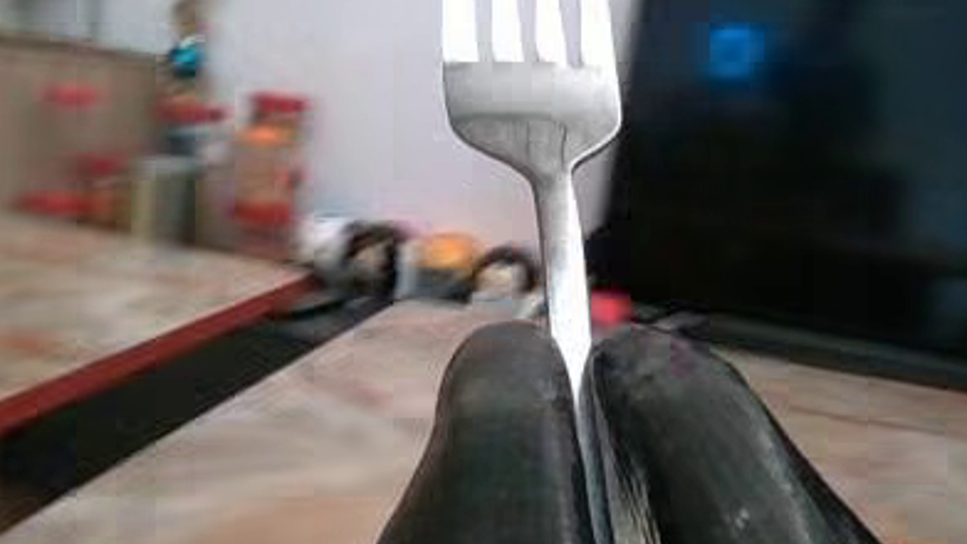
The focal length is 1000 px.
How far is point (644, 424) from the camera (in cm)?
7.5
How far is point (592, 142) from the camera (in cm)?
12.1
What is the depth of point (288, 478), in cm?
52.3
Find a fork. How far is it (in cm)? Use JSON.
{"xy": [547, 112], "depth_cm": 12.4}
